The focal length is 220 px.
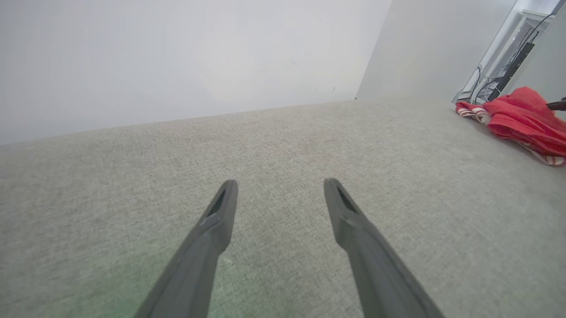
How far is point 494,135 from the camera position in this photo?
0.307 meters

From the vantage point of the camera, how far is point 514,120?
1.025 ft

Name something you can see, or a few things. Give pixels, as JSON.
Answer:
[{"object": "pale wall", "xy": [177, 58]}, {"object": "garment", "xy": [522, 117]}]

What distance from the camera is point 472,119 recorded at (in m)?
0.358
